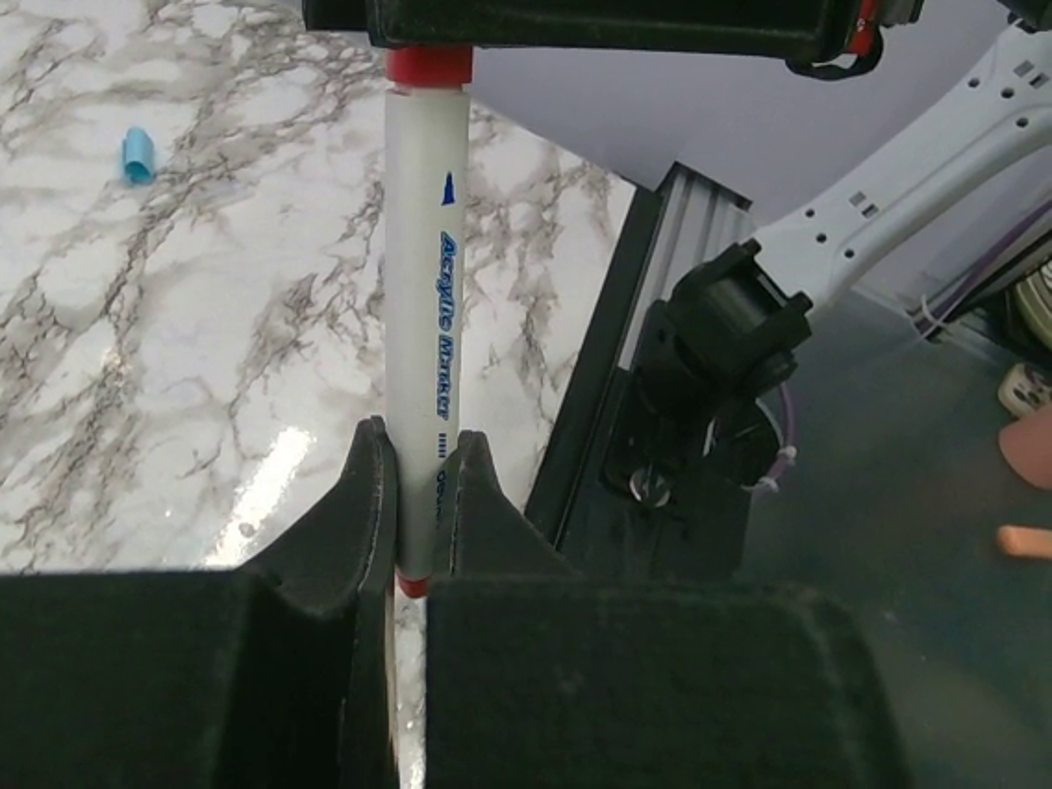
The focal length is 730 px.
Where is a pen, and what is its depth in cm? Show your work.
Location: (425, 271)
Opposite edges: (386, 334), (461, 335)
Size in the image = √((461 - 386)² + (335 - 334)²) = 75 px
True size ≈ 1.2 cm
Depth = focal length · true size / size in the image = 730 · 1.2 / 75 = 11.7 cm
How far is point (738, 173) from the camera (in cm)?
75.1
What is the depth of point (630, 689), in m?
0.030
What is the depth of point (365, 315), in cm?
53.2
